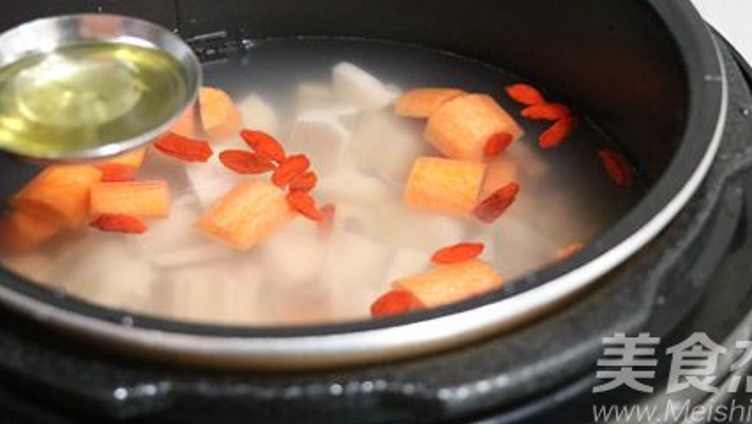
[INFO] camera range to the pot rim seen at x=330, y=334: 517 mm
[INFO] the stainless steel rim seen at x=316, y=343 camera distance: 516 mm
